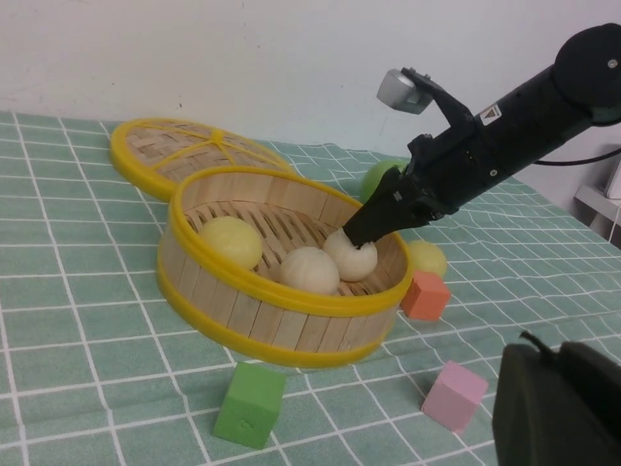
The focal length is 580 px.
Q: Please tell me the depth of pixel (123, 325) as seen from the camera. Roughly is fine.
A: 0.42 m
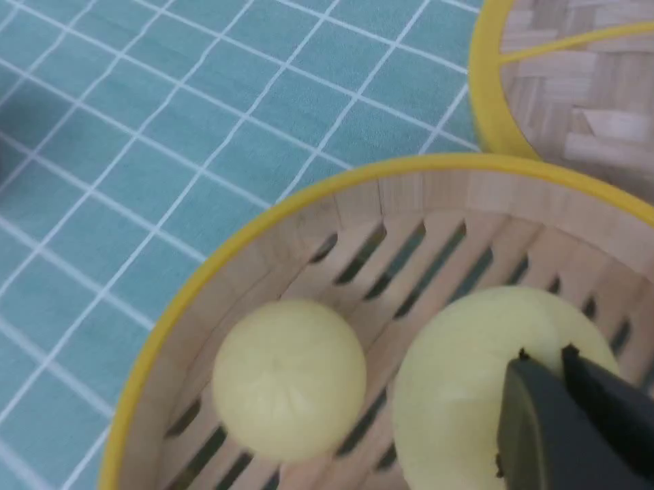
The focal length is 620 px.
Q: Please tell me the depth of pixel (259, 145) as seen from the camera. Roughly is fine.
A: 0.33 m
